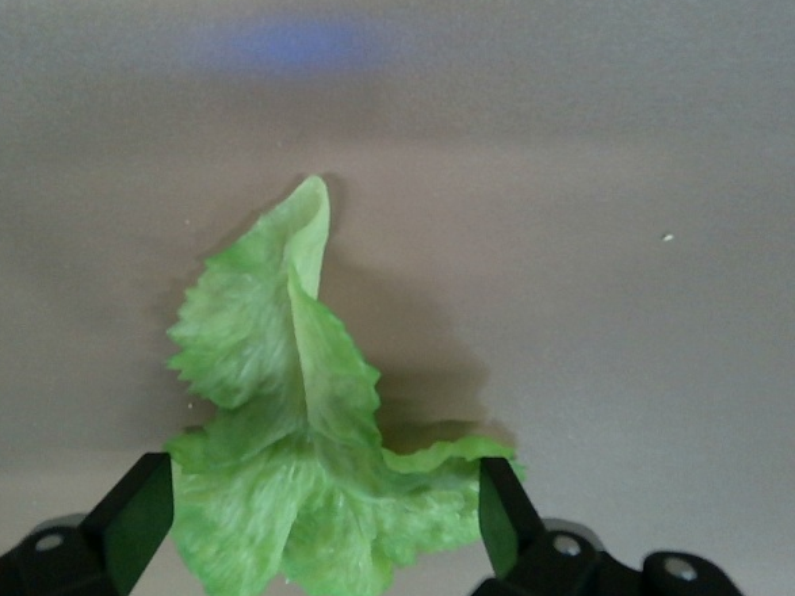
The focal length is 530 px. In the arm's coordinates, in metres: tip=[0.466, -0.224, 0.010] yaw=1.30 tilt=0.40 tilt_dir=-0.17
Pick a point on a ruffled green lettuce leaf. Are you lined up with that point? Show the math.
Ruffled green lettuce leaf: pixel (291, 458)
Spot straight below the gripper: (330, 468)
Gap right in the picture ~ -0.012 m
Gap up in the picture ~ 0.004 m
Picture right, in the arm's axes = (cos(yaw), sin(yaw)) = (cos(1.30), sin(1.30)) = (0.267, 0.964)
Picture up, in the arm's axes = (-sin(yaw), cos(yaw)) = (-0.964, 0.267)
Move = gap right * picture right + gap up * picture up = -0.012 * (0.267, 0.964) + 0.004 * (-0.964, 0.267) = (-0.007, -0.011) m
Goal = tip + move = (0.466, -0.224) + (-0.007, -0.011) = (0.459, -0.235) m
Length of the move = sqrt((-0.007)**2 + (-0.011)**2) = 0.013 m
Lined up (within 0.02 m)? 0.013 < 0.02, so yes
